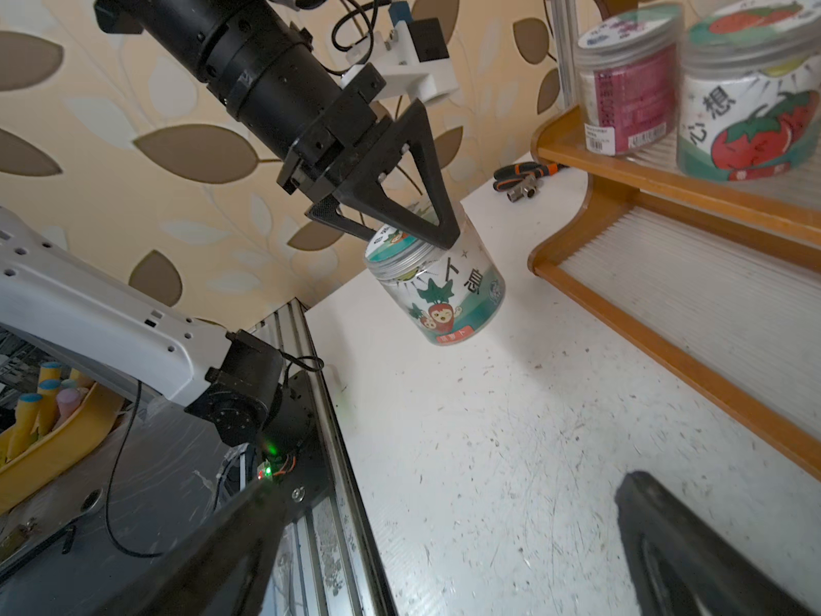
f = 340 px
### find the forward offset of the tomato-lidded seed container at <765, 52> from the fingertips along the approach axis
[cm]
The tomato-lidded seed container at <765, 52> is 16.7 cm ahead.

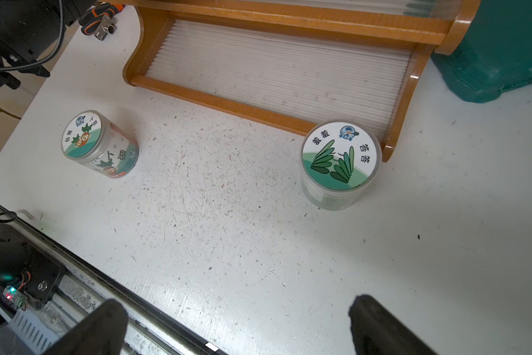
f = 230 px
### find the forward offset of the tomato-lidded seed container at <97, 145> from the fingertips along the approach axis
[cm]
The tomato-lidded seed container at <97, 145> is 28.3 cm ahead.

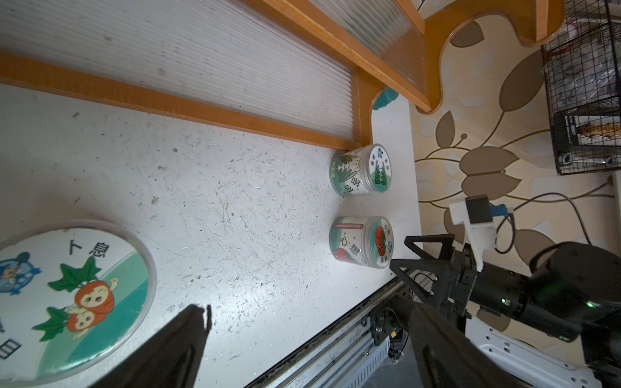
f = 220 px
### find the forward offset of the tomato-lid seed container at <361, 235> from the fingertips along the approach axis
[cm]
The tomato-lid seed container at <361, 235> is 22.4 cm ahead.

